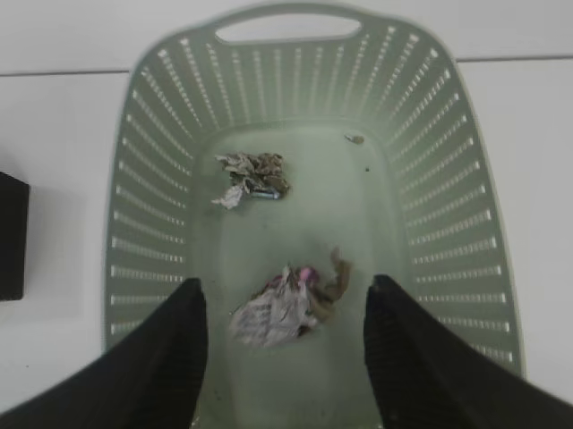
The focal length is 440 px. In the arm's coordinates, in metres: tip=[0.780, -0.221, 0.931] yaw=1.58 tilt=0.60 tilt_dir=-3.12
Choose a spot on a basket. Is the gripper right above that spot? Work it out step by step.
Basket: at (405, 198)
Where the gripper would land: (282, 282)
Error right in the image ≈ 0.071 m
Error up in the image ≈ 0.047 m
Image right, in the arm's axes = (cos(yaw), sin(yaw)) = (cos(1.58), sin(1.58)) = (-0.009, 1.000)
Image up, in the arm's axes = (-sin(yaw), cos(yaw)) = (-1.000, -0.009)
Move = error right · image right + error up · image up = 0.071 · (-0.009, 1.000) + 0.047 · (-1.000, -0.009) = (-0.048, 0.071) m
Goal = tip + move = (0.780, -0.221) + (-0.048, 0.071) = (0.732, -0.150) m
Distance to move = √((-0.048)² + 0.071²) = 0.086 m
Lined up (within 0.02 m)? 0.086 ≥ 0.02, so no
